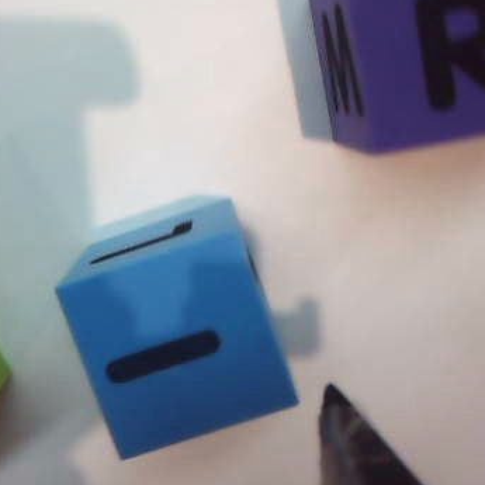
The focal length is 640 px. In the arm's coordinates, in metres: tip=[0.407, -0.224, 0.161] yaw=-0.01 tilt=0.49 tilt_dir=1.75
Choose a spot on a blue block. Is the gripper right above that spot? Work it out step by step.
Blue block: pixel (162, 301)
Going straight down, the gripper lands at: (172, 292)
Offset right in the image: about -0.003 m
Offset up in the image: about -0.002 m
Image right, in the arm's axes = (cos(yaw), sin(yaw)) = (cos(-0.01), sin(-0.01)) = (1.000, -0.010)
Image up, in the arm's axes = (-sin(yaw), cos(yaw)) = (0.010, 1.000)
Move = offset right * image right + offset up * image up = -0.003 * (1.000, -0.010) + (-0.002) * (0.010, 1.000) = (-0.003, -0.002) m
New position = tip + move = (0.407, -0.224) + (-0.003, -0.002) = (0.404, -0.226) m
Length of the move = sqrt((-0.003)^2 + (-0.002)^2) = 0.004 m
Lined up (within 0.02 m)? 0.004 < 0.02, so yes
